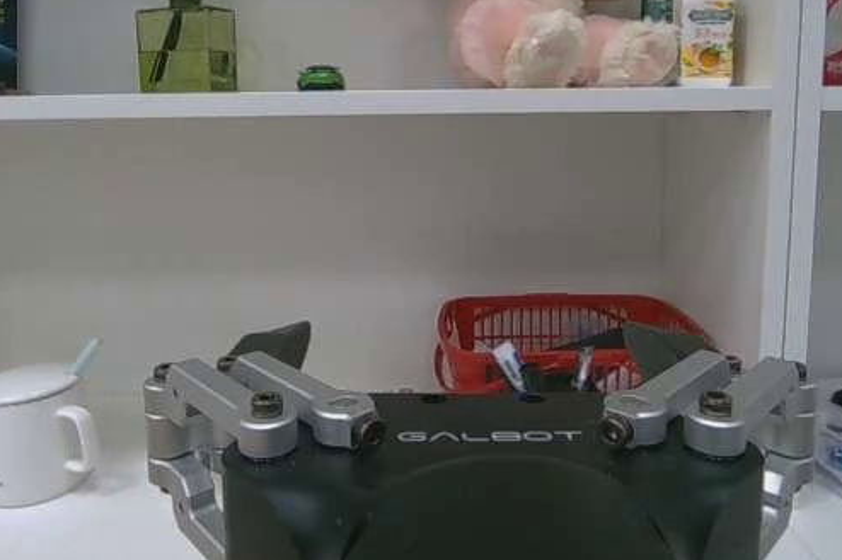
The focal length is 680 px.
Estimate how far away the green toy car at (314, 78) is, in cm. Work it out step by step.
True size ≈ 3.8 cm
Opposite edges: (299, 78), (343, 78)
Apparent size = 343 − 299 = 44 px
Distance = focal length × true size / apparent size = 680 × 3.8 / 44 = 58.7 cm
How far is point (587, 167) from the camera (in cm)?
75.7
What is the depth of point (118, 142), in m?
0.754
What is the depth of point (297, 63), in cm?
74.5
